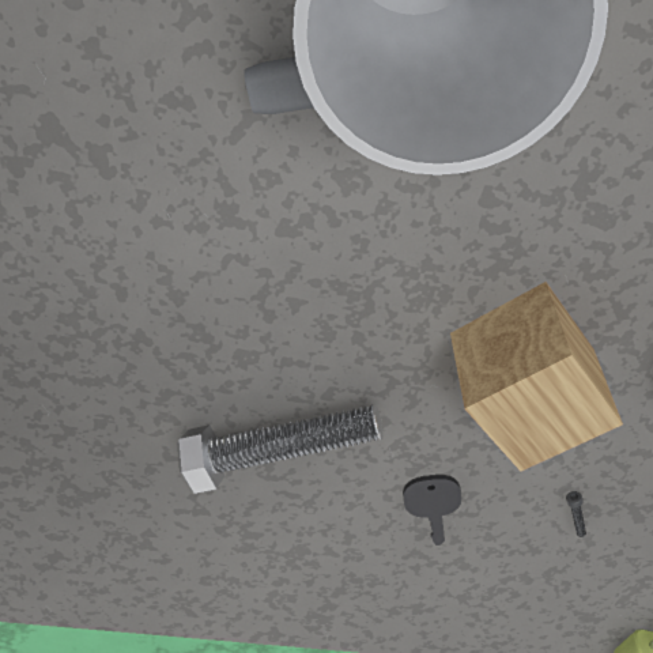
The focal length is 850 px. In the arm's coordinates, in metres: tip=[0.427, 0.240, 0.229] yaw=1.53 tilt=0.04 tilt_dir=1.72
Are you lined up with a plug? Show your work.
Plug: pixel (276, 87)
Spot straight below the gripper: (336, 74)
Gap right in the image ≈ -0.019 m
Gap up in the image ≈ -0.003 m
Image right, in the arm's axes = (cos(yaw), sin(yaw)) = (cos(1.53), sin(1.53)) = (0.041, 0.999)
Image up, in the arm's axes = (-sin(yaw), cos(yaw)) = (-0.999, 0.041)
Move = gap right * image right + gap up * image up = -0.019 * (0.041, 0.999) + (-0.003) * (-0.999, 0.041) = (0.002, -0.019) m
Goal = tip + move = (0.427, 0.240) + (0.002, -0.019) = (0.429, 0.221) m
Length of the move = sqrt(0.002^2 + (-0.019)^2) = 0.019 m
Lined up (within 0.02 m)? 0.019 < 0.02, so yes
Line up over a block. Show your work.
Block: pixel (532, 378)
Spot straight below the gripper: (336, 74)
Gap right in the image ≈ 0.068 m
Gap up in the image ≈ -0.099 m
Image right, in the arm's axes = (cos(yaw), sin(yaw)) = (cos(1.53), sin(1.53)) = (0.041, 0.999)
Image up, in the arm's axes = (-sin(yaw), cos(yaw)) = (-0.999, 0.041)
Move = gap right * image right + gap up * image up = 0.068 * (0.041, 0.999) + (-0.099) * (-0.999, 0.041) = (0.102, 0.064) m
Goal = tip + move = (0.427, 0.240) + (0.102, 0.064) = (0.529, 0.304) m
Length of the move = sqrt(0.102^2 + 0.064^2) = 0.120 m
Lined up to begin with (within 0.02 m)? 0.120 >= 0.02, so no
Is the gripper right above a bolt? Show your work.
Bolt: pixel (270, 444)
Spot straight below the gripper: (336, 74)
Gap right in the image ≈ -0.031 m
Gap up in the image ≈ -0.157 m
Image right, in the arm's axes = (cos(yaw), sin(yaw)) = (cos(1.53), sin(1.53)) = (0.041, 0.999)
Image up, in the arm's axes = (-sin(yaw), cos(yaw)) = (-0.999, 0.041)
Move = gap right * image right + gap up * image up = -0.031 * (0.041, 0.999) + (-0.157) * (-0.999, 0.041) = (0.156, -0.037) m
Goal = tip + move = (0.427, 0.240) + (0.156, -0.037) = (0.583, 0.203) m
Length of the move = sqrt(0.156^2 + (-0.037)^2) = 0.160 m
Lined up (within 0.02 m)? 0.160 >= 0.02, so no
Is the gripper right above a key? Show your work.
Key: pixel (433, 501)
Spot straight below the gripper: (336, 74)
Gap right in the image ≈ 0.044 m
Gap up in the image ≈ -0.216 m
Image right, in the arm's axes = (cos(yaw), sin(yaw)) = (cos(1.53), sin(1.53)) = (0.041, 0.999)
Image up, in the arm's axes = (-sin(yaw), cos(yaw)) = (-0.999, 0.041)
Move = gap right * image right + gap up * image up = 0.044 * (0.041, 0.999) + (-0.216) * (-0.999, 0.041) = (0.218, 0.035) m
Goal = tip + move = (0.427, 0.240) + (0.218, 0.035) = (0.645, 0.275) m
Length of the move = sqrt(0.218^2 + 0.035^2) = 0.221 m
Lined up (within 0.02 m)? 0.221 >= 0.02, so no
